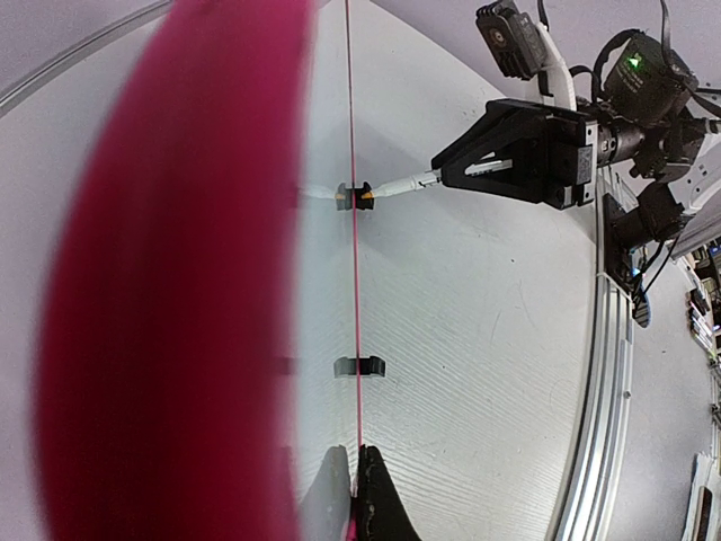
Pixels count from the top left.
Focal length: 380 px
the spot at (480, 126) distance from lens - 24.8 cm
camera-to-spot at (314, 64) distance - 43.7 cm
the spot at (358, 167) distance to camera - 38.9 cm
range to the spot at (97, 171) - 28.0 cm
